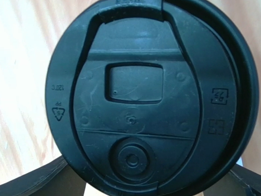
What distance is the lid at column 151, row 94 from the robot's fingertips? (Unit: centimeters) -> 7 cm
